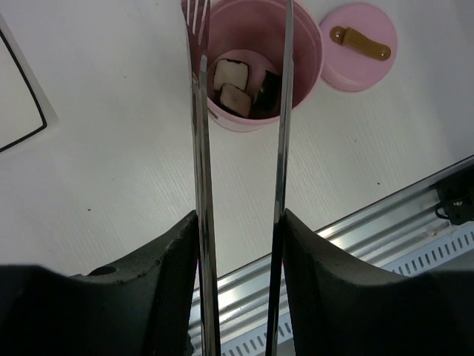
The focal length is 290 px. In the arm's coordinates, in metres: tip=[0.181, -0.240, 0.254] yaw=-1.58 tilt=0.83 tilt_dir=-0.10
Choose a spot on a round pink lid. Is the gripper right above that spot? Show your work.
Round pink lid: at (355, 70)
Where the gripper would land: (222, 183)
Offset right in the image ≈ 0.168 m
Offset up in the image ≈ 0.141 m
Image right, in the arm's axes = (cos(yaw), sin(yaw)) = (cos(-1.58), sin(-1.58)) = (-0.009, -1.000)
Image up, in the arm's axes = (-sin(yaw), cos(yaw)) = (1.000, -0.009)
Move = offset right × image right + offset up × image up = 0.168 × (-0.009, -1.000) + 0.141 × (1.000, -0.009) = (0.139, -0.169) m
Goal = tip + move = (0.181, -0.240) + (0.139, -0.169) = (0.320, -0.409) m
Length of the move = √(0.139² + (-0.169)²) = 0.219 m
Lined up (within 0.02 m)? 0.219 ≥ 0.02, so no
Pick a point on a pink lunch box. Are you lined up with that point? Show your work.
Pink lunch box: at (309, 52)
Where the gripper would land: (222, 183)
Offset right in the image ≈ 0.072 m
Offset up in the image ≈ 0.122 m
Image right, in the arm's axes = (cos(yaw), sin(yaw)) = (cos(-1.58), sin(-1.58)) = (-0.009, -1.000)
Image up, in the arm's axes = (-sin(yaw), cos(yaw)) = (1.000, -0.009)
Move = offset right × image right + offset up × image up = 0.072 × (-0.009, -1.000) + 0.122 × (1.000, -0.009) = (0.121, -0.073) m
Goal = tip + move = (0.181, -0.240) + (0.121, -0.073) = (0.302, -0.313) m
Length of the move = √(0.121² + (-0.073)²) = 0.141 m
Lined up (within 0.02 m)? 0.141 ≥ 0.02, so no
